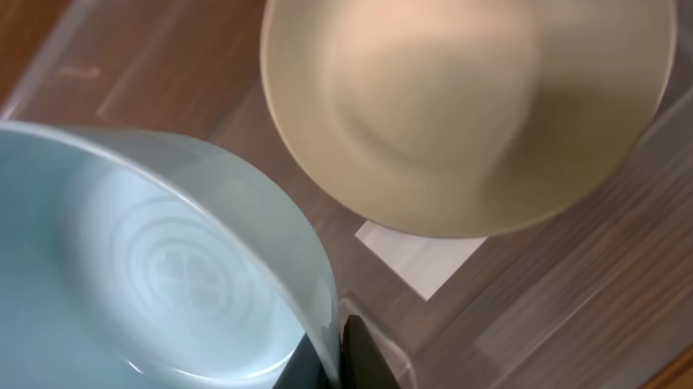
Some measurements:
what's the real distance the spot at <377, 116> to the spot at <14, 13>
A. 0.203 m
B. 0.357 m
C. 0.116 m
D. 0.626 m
B
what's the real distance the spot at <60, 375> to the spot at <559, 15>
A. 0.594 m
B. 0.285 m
B
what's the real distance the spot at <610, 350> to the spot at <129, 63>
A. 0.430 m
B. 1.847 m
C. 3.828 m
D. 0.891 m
A
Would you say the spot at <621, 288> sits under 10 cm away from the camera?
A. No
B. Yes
A
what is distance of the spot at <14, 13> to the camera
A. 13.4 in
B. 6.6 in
A
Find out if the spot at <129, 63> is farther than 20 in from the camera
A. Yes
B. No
B
